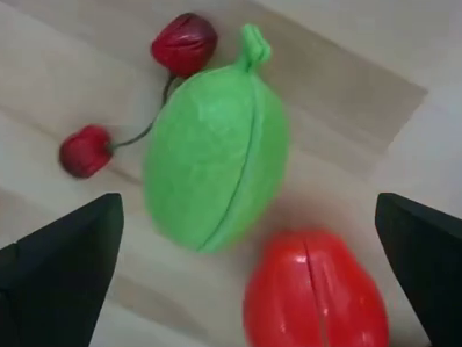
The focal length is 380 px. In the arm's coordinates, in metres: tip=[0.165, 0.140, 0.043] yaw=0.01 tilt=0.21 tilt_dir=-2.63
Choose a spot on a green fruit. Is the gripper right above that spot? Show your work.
Green fruit: at (216, 158)
Spot straight below the gripper: (265, 188)
Offset right in the picture: about -0.015 m
Offset up in the picture: about 0.010 m
Picture right, in the arm's axes = (cos(yaw), sin(yaw)) = (cos(0.01), sin(0.01)) = (1.000, 0.010)
Picture up, in the arm's axes = (-sin(yaw), cos(yaw)) = (-0.010, 1.000)
Move = offset right * picture right + offset up * picture up = -0.015 * (1.000, 0.010) + 0.010 * (-0.010, 1.000) = (-0.015, 0.010) m
Goal = tip + move = (0.165, 0.140) + (-0.015, 0.010) = (0.150, 0.150) m
Distance to move = sqrt((-0.015)^2 + 0.010^2) = 0.018 m
Lined up (within 0.02 m)? 0.018 < 0.02, so yes
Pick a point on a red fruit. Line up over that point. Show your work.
Red fruit: at (315, 291)
Spot straight below the gripper: (265, 188)
Offset right in the picture: about 0.021 m
Offset up in the picture: about -0.046 m
Picture right, in the arm's axes = (cos(yaw), sin(yaw)) = (cos(0.01), sin(0.01)) = (1.000, 0.010)
Picture up, in the arm's axes = (-sin(yaw), cos(yaw)) = (-0.010, 1.000)
Move = offset right * picture right + offset up * picture up = 0.021 * (1.000, 0.010) + (-0.046) * (-0.010, 1.000) = (0.021, -0.046) m
Goal = tip + move = (0.165, 0.140) + (0.021, -0.046) = (0.186, 0.094) m
Distance to move = sqrt(0.021^2 + (-0.046)^2) = 0.051 m
Lined up to begin with (within 0.02 m)? 0.051 >= 0.02, so no
